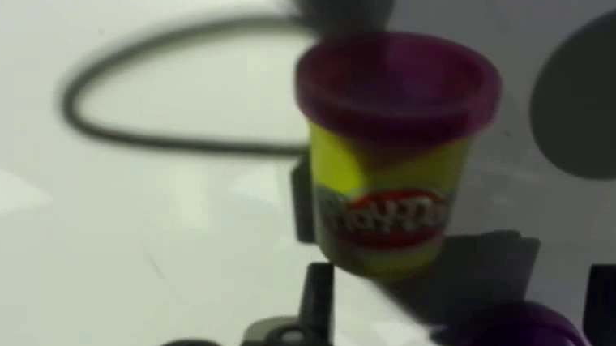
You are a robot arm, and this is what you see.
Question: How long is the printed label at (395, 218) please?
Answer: 32 millimetres or so.

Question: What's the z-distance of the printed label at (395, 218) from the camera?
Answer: 144 millimetres.

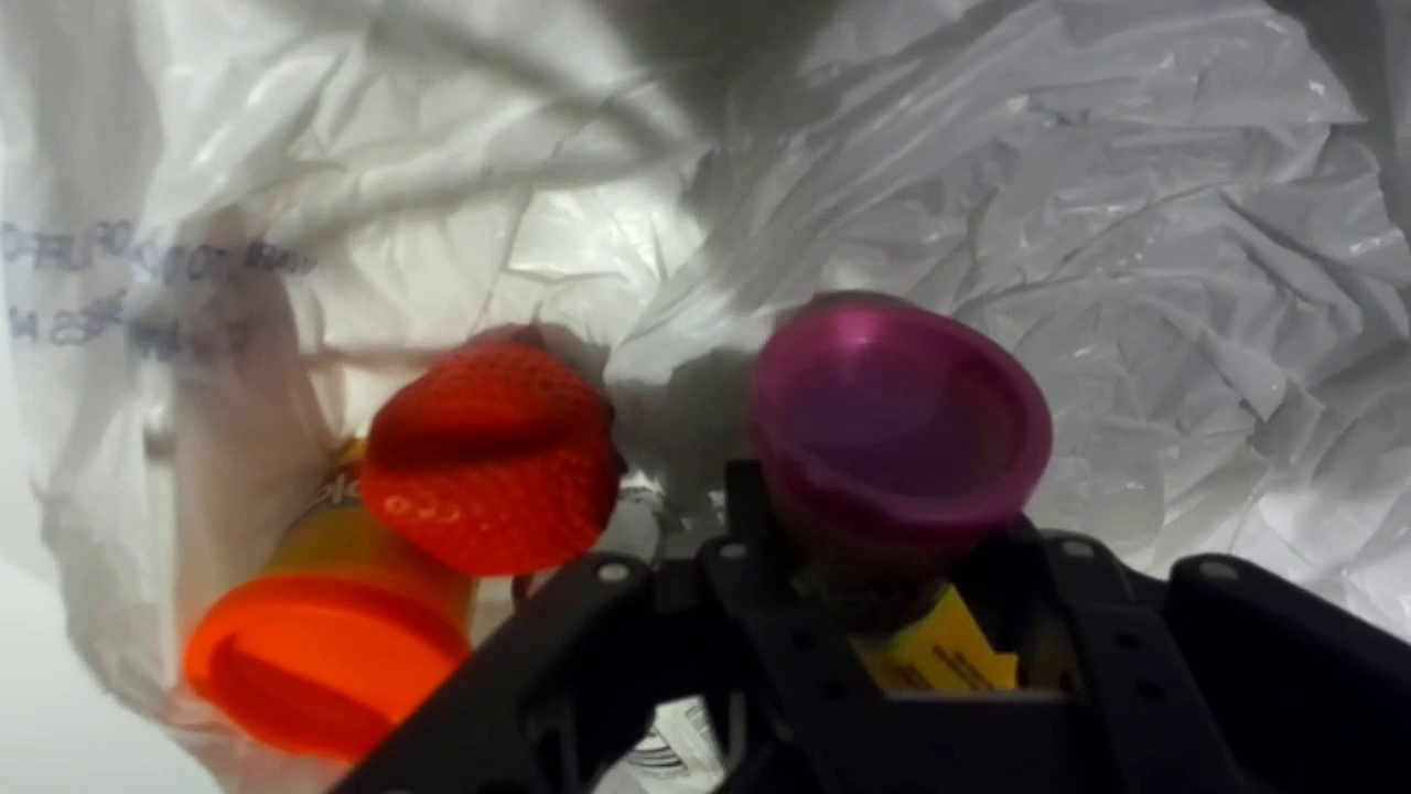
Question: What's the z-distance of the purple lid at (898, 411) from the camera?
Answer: 147 millimetres.

